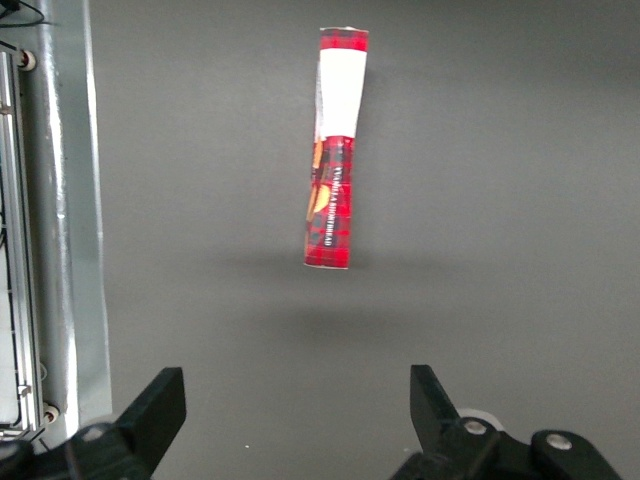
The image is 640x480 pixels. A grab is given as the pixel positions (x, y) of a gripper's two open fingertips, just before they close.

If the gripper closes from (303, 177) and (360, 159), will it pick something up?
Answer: Yes

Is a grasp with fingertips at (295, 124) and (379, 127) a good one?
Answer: Yes

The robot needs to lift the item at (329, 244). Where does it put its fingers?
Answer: [[307, 153], [362, 158]]

